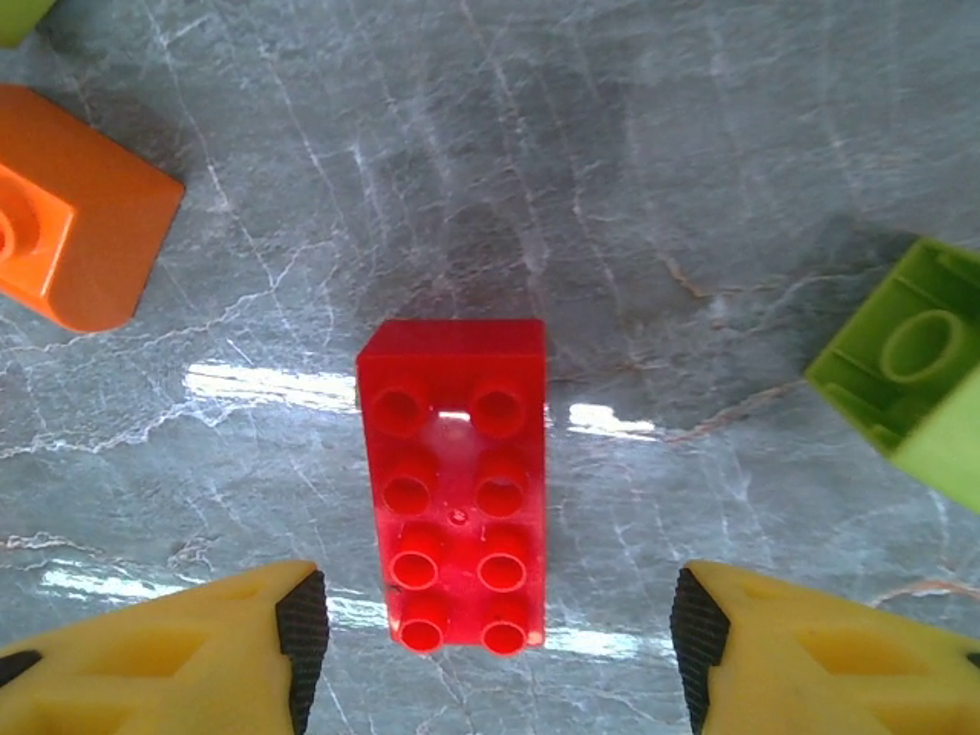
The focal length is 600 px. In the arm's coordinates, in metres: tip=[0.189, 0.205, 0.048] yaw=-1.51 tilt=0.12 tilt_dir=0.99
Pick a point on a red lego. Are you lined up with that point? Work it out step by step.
Red lego: pixel (450, 389)
Going straight down, the gripper lands at: (506, 530)
Gap right in the image ≈ -0.009 m
Gap up in the image ≈ 0.027 m
Image right, in the arm's axes = (cos(yaw), sin(yaw)) = (cos(-1.51), sin(-1.51)) = (0.061, -0.998)
Image up, in the arm's axes = (-sin(yaw), cos(yaw)) = (0.998, 0.061)
Move = gap right × image right + gap up × image up = -0.009 × (0.061, -0.998) + 0.027 × (0.998, 0.061) = (0.026, 0.011) m
Goal = tip + move = (0.189, 0.205) + (0.026, 0.011) = (0.215, 0.216) m
Distance to move = √(0.026² + 0.011²) = 0.028 m
Lined up (within 0.02 m)? 0.028 ≥ 0.02, so no
